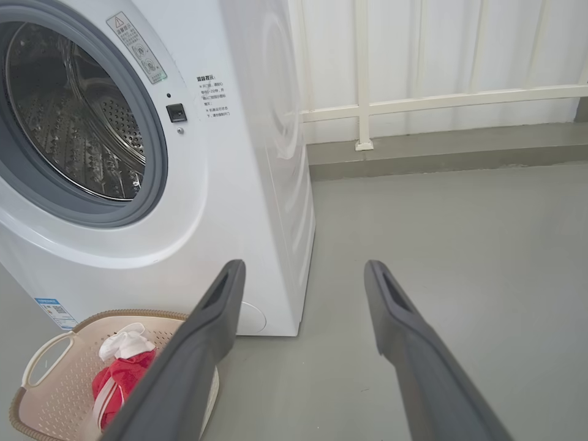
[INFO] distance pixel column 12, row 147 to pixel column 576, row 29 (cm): 167
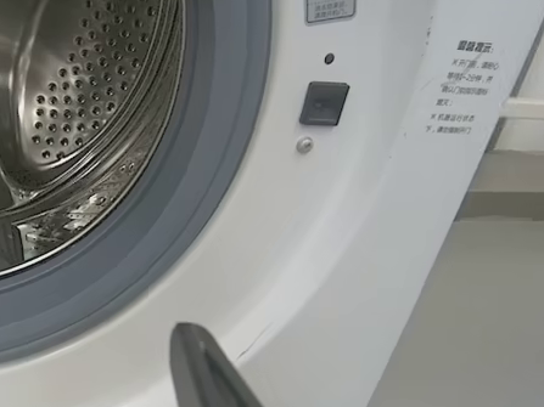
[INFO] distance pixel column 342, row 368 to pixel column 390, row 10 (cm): 22
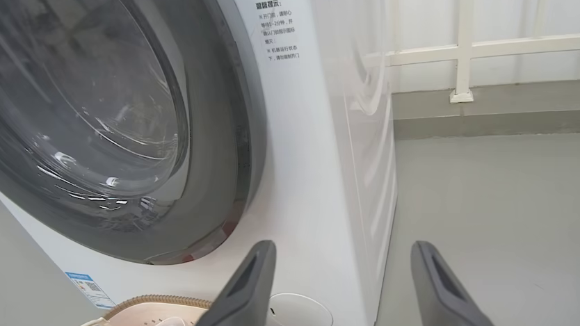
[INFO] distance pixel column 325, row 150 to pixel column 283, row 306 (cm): 30
